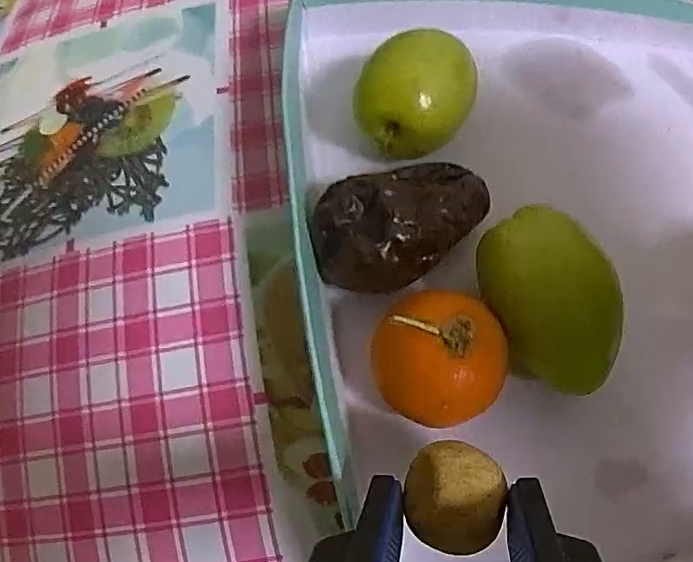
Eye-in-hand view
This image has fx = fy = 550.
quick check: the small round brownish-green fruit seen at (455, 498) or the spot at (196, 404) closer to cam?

The small round brownish-green fruit seen at (455, 498) is closer to the camera.

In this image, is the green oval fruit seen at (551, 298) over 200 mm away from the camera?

no

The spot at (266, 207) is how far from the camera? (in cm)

Approximately 18.2 cm.

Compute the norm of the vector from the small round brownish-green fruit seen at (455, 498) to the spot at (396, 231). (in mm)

About 69 mm.

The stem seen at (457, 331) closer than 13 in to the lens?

yes

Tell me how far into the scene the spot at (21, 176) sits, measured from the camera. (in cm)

About 19.2 cm from the camera.

